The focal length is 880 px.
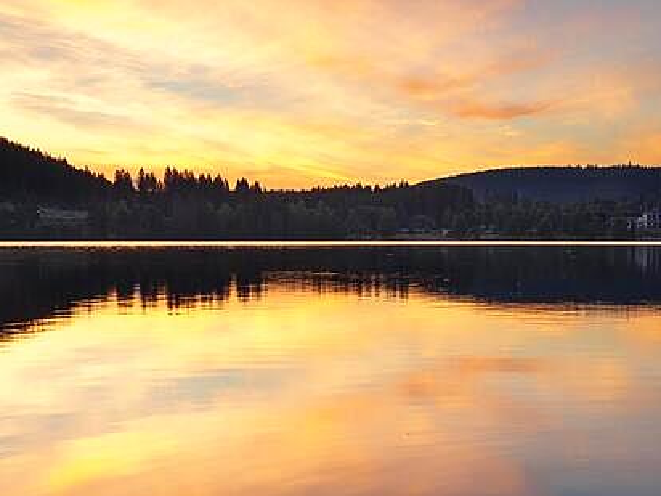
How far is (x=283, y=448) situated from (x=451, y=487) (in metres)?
5.17

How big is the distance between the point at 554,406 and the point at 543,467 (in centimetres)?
691

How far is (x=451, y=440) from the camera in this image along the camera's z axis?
2150cm

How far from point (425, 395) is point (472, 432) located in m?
5.36

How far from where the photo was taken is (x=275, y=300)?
2603 inches

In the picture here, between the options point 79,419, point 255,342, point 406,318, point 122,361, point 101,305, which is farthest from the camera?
point 101,305

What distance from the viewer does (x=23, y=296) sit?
236ft

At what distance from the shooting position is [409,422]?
936 inches

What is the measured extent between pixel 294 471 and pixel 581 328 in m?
30.9

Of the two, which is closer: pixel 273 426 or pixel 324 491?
pixel 324 491

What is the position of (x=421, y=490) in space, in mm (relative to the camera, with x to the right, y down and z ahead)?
(1839, 4912, 17325)

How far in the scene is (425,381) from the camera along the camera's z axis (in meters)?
30.3

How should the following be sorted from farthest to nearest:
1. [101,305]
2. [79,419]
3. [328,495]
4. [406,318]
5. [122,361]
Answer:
[101,305] > [406,318] > [122,361] > [79,419] > [328,495]

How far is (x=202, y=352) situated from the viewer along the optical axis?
3880 centimetres

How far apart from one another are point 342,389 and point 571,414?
26.7 ft

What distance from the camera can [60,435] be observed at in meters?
23.0

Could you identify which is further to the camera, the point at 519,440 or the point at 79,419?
the point at 79,419

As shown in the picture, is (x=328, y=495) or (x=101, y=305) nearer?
(x=328, y=495)

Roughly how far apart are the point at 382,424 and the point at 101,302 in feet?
152

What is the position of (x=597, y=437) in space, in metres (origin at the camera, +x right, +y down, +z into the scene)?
(6.77, 4.81, 21.42)

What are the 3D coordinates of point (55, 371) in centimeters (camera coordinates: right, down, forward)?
(-1005, 466, 3333)

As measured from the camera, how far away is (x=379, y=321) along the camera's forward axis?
166ft

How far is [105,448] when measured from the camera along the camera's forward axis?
851 inches
